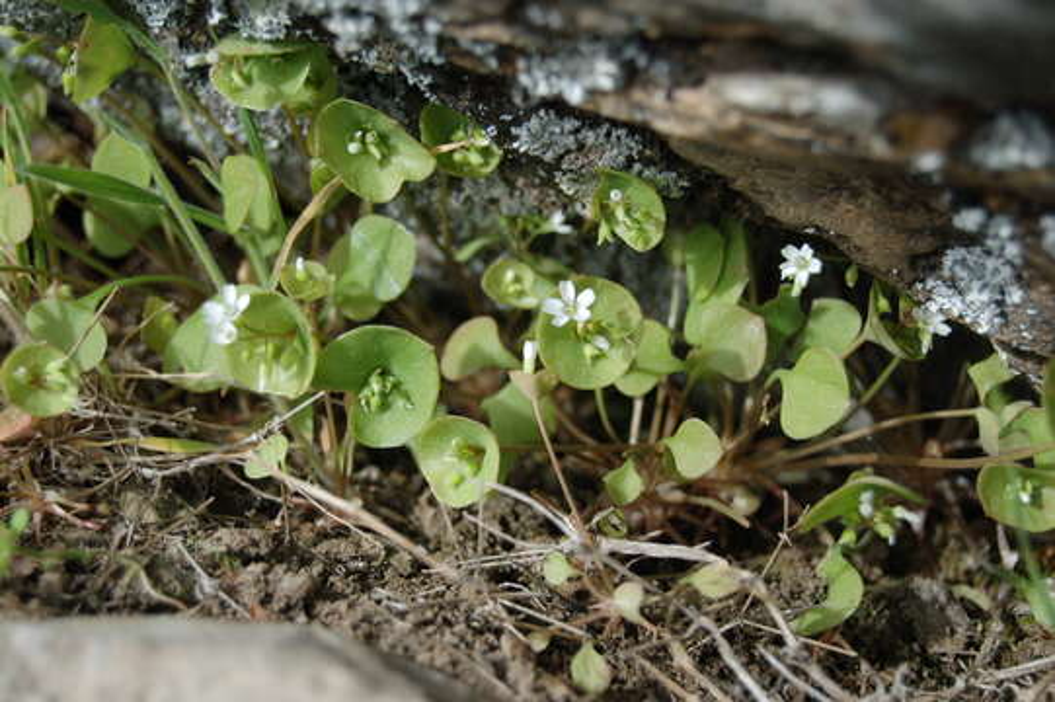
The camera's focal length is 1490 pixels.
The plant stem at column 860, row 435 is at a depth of 7.1 inches.
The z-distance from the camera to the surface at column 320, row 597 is 6.3 inches.
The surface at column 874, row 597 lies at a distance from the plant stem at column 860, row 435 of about 0.8 inches.
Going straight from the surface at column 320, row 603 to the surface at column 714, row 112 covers 2.6 inches.
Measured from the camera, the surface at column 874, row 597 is 7.1 inches away.
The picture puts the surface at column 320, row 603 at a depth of 6.3 inches.
